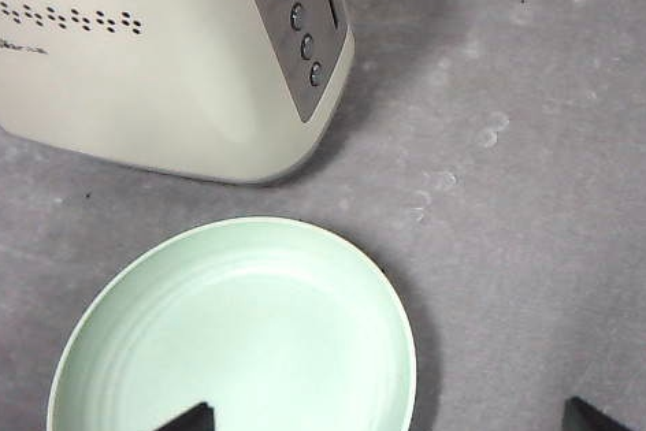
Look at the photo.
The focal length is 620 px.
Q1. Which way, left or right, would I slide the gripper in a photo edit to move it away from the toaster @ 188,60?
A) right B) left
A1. A

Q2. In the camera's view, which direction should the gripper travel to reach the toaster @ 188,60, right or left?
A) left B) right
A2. A

